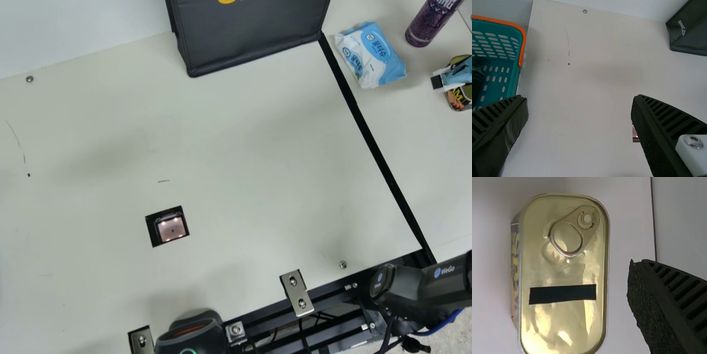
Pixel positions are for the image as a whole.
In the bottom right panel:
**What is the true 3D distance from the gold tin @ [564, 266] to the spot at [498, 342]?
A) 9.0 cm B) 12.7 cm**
A)

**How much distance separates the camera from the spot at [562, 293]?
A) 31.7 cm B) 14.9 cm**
B)

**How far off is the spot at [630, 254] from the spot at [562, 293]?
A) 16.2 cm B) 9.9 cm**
B)

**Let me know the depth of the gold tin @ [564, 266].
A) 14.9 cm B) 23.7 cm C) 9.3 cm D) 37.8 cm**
A)

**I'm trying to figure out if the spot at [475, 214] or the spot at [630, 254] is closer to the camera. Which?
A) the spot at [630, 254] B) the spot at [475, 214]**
B)

